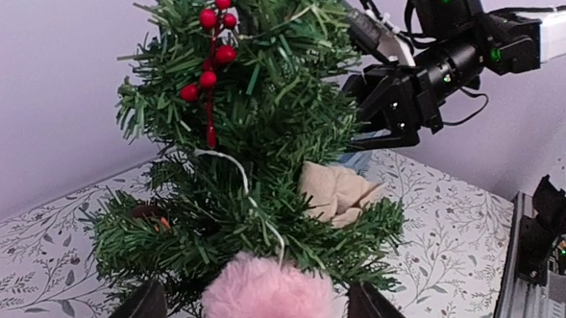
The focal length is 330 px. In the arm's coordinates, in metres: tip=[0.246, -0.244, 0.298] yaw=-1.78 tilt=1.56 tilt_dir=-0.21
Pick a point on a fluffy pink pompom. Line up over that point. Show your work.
Fluffy pink pompom: pixel (268, 312)
Where the gripper would land: below the image
Offset right in the image ≈ 0.008 m
Offset up in the image ≈ 0.016 m
Image right, in the arm's axes = (cos(yaw), sin(yaw)) = (cos(-1.78), sin(-1.78)) = (-0.208, -0.978)
Image up, in the arm's axes = (-sin(yaw), cos(yaw)) = (0.978, -0.208)
Move = offset right × image right + offset up × image up = 0.008 × (-0.208, -0.978) + 0.016 × (0.978, -0.208) = (0.014, -0.011) m
Target = tip + move = (0.246, -0.244) + (0.014, -0.011) = (0.260, -0.255) m
Length of the move = √(0.014² + (-0.011)²) = 0.018 m
Lined up to begin with (within 0.02 m)? 0.018 < 0.02, so yes
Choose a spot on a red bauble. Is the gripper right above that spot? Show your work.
Red bauble: pixel (208, 17)
Where the gripper would land: below the image
Offset right in the image ≈ -0.026 m
Offset up in the image ≈ 0.083 m
Image right, in the arm's axes = (cos(yaw), sin(yaw)) = (cos(-1.78), sin(-1.78)) = (-0.208, -0.978)
Image up, in the arm's axes = (-sin(yaw), cos(yaw)) = (0.978, -0.208)
Move = offset right × image right + offset up × image up = -0.026 × (-0.208, -0.978) + 0.083 × (0.978, -0.208) = (0.087, 0.008) m
Target = tip + move = (0.246, -0.244) + (0.087, 0.008) = (0.333, -0.236) m
Length of the move = √(0.087² + 0.008²) = 0.087 m
Lined up (within 0.02 m)? 0.087 ≥ 0.02, so no
